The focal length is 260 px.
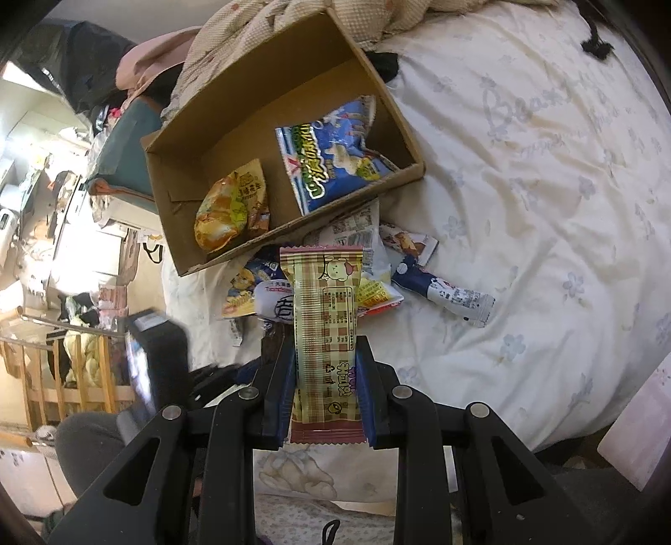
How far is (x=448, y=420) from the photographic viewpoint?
0.213 ft

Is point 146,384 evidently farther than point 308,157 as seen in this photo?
No

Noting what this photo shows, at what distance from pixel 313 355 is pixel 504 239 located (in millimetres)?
184

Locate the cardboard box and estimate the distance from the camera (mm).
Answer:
[235,109], 261 mm

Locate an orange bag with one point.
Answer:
(229,208)

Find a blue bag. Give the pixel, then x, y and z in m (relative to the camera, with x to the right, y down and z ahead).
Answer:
(331,155), at (0.006, -0.110, 0.213)

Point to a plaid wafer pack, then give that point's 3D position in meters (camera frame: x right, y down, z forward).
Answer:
(325,310), at (0.000, 0.013, 0.108)

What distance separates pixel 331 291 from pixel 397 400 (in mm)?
54

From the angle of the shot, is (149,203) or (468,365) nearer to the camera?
(468,365)

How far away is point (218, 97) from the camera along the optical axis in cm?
22.1

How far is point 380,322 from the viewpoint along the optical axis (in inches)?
8.93

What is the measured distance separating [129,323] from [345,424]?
153 millimetres

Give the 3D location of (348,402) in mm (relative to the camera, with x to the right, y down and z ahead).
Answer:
(10, 54, 104)

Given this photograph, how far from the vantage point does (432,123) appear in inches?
8.92

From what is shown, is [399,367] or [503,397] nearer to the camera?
[503,397]

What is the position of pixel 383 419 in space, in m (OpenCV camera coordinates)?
(0.017, 0.042, 0.067)

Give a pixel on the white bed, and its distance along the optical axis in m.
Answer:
(524, 176), 0.165 m

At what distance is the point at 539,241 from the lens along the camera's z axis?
157 mm

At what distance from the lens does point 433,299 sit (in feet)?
0.634

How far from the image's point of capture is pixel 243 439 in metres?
0.057

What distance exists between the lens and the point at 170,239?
268 mm

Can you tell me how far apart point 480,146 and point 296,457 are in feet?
1.232
